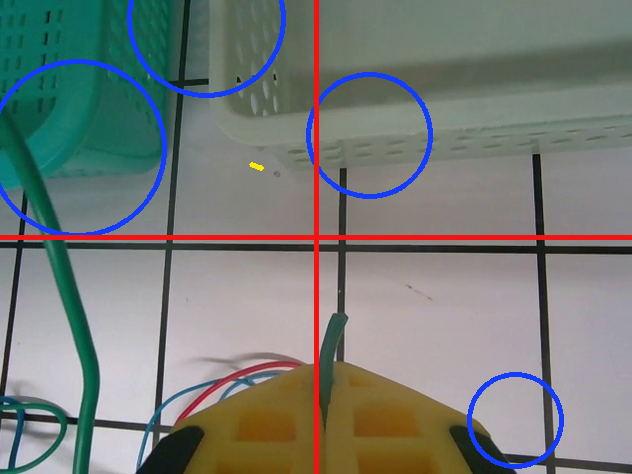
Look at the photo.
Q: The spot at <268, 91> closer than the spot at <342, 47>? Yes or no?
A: Yes
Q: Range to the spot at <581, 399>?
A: About 7.2 in
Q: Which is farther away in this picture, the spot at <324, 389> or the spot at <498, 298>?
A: The spot at <498, 298>
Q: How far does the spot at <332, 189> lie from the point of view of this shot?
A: About 8.4 in
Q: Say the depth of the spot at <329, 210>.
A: About 8.4 in
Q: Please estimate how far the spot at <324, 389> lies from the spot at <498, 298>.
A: About 5.8 in
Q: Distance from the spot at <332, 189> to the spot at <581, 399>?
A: About 6.2 in
